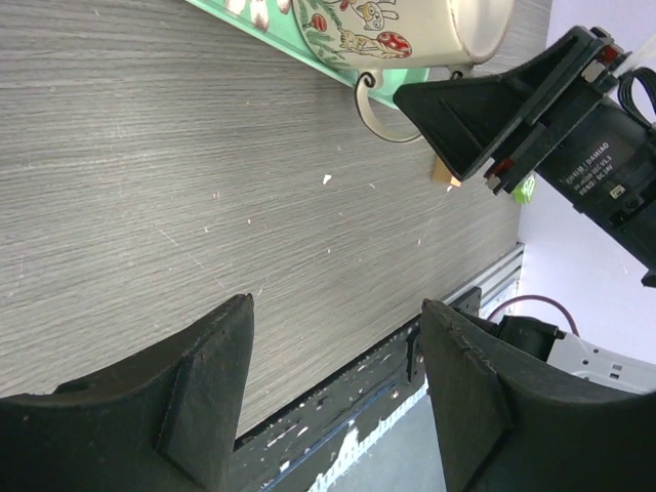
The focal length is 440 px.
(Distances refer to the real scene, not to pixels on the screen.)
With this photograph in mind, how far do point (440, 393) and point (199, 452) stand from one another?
5.9cm

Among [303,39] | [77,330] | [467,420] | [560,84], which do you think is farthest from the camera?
[303,39]

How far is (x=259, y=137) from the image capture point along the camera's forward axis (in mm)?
300

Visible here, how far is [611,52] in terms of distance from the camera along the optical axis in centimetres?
21.2

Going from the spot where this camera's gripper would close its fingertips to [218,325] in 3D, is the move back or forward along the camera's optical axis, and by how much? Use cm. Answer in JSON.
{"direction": "back", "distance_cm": 3.9}

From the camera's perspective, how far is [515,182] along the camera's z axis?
0.256m

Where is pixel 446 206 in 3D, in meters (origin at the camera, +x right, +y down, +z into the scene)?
(0.145, -0.048, 0.538)

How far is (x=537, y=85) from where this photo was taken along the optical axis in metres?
0.228

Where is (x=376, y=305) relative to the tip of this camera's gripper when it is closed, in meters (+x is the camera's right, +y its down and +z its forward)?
(0.049, 0.045, 0.317)

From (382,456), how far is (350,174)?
1.226 ft

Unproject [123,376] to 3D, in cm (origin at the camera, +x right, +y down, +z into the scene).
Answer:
(-3.5, 2.3, 7.7)

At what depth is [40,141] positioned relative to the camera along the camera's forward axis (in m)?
0.207

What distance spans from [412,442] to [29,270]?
54.9cm

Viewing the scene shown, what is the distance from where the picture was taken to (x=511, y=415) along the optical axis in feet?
0.218

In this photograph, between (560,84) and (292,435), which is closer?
(560,84)

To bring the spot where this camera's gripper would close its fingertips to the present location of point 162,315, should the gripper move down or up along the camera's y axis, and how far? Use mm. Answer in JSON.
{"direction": "down", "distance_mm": 24}

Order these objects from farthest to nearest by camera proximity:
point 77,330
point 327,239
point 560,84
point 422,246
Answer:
point 422,246 → point 327,239 → point 77,330 → point 560,84

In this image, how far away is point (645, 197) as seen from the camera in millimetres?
227

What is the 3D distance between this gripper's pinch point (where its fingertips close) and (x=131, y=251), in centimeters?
15.2

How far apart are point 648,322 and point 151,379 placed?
0.851 metres

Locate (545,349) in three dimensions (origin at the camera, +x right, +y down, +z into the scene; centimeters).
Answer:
(25.3, 11.9, 50.2)

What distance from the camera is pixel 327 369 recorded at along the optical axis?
425 mm

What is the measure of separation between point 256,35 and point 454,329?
0.223 metres

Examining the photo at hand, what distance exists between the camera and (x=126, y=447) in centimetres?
6.1

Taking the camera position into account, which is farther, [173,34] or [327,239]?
[327,239]

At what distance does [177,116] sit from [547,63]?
0.201 metres

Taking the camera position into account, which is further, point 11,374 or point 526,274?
point 526,274
